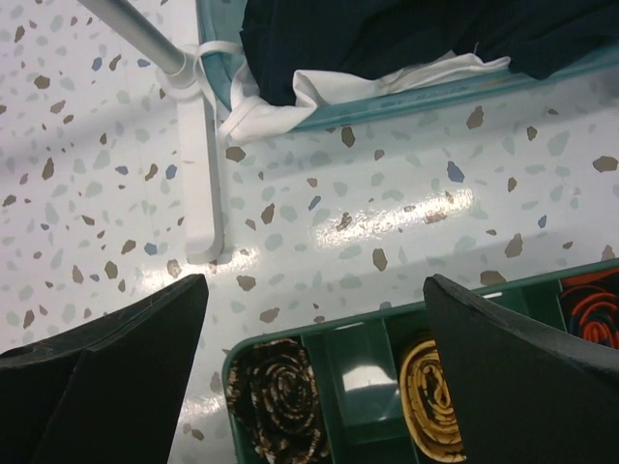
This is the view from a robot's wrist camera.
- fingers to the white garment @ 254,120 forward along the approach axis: 16 centimeters.
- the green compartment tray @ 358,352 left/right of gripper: Right.
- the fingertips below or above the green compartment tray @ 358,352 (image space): Above.
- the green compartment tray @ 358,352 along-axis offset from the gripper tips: 6 centimeters.
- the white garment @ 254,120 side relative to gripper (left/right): Left.
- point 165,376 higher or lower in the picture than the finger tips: Lower.
